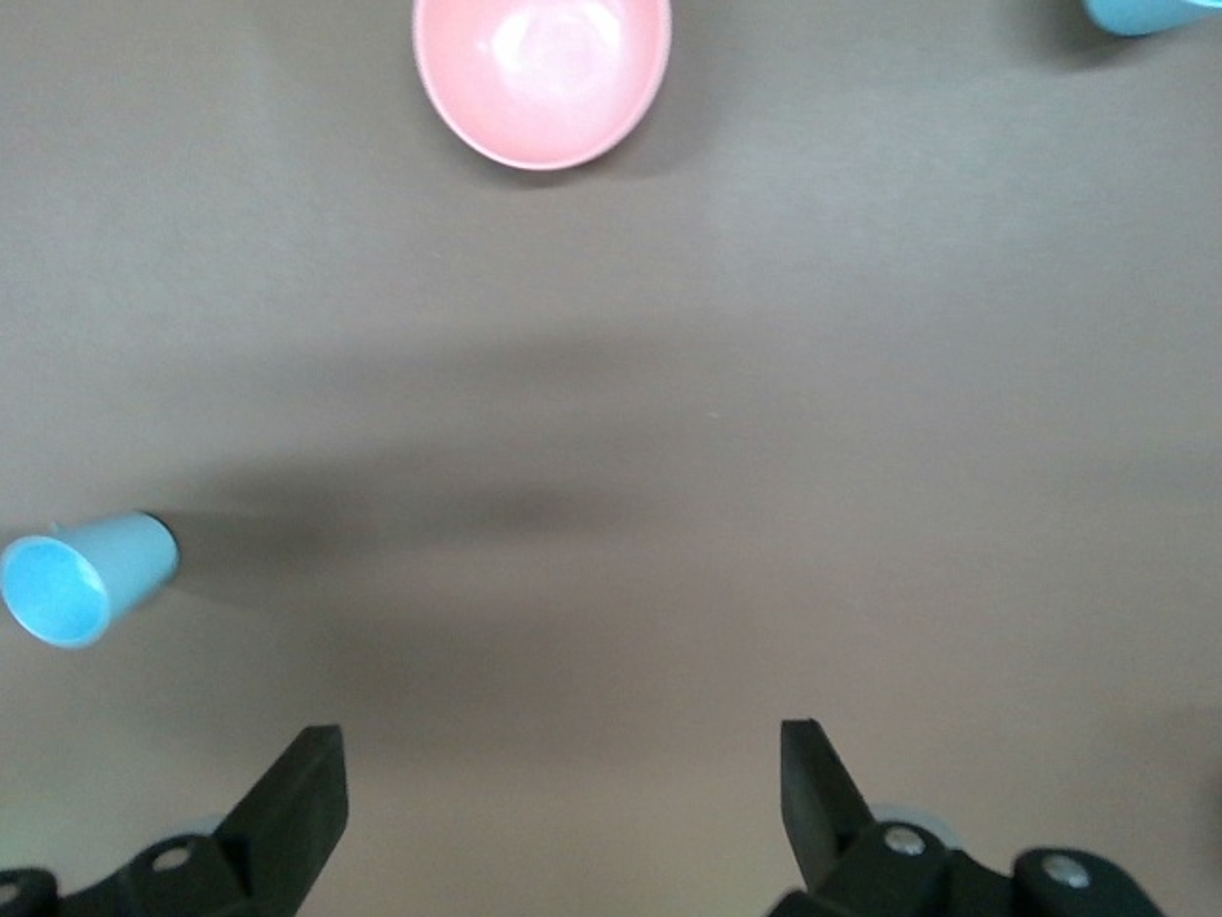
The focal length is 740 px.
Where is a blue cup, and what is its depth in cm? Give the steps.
Position in the image: (69, 581)
Edges: (77, 528), (106, 626)
Size in pixels = sqrt((106 - 77)^2 + (626 - 528)^2) = 102 px
Real size ≈ 7.1 cm
Distance = focal length * real size / size in pixels = 740 * 7.1 / 102 = 51.5 cm
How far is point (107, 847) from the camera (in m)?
0.66
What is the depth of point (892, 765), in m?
0.53
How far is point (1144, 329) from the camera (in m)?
0.42
